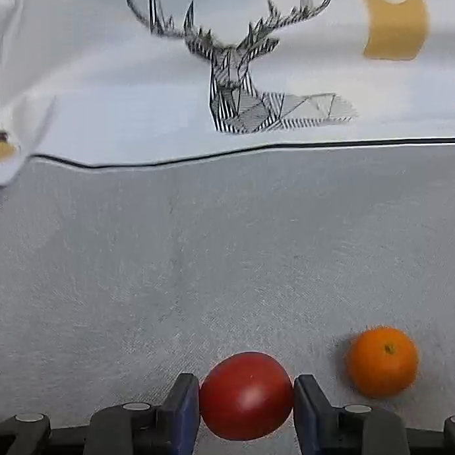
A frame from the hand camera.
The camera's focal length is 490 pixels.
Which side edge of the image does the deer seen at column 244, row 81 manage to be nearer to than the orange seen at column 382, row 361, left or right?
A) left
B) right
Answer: A
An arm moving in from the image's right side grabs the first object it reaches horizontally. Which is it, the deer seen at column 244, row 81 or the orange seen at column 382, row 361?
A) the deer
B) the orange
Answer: B
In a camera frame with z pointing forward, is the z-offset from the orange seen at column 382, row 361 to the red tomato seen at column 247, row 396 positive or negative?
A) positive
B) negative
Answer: B
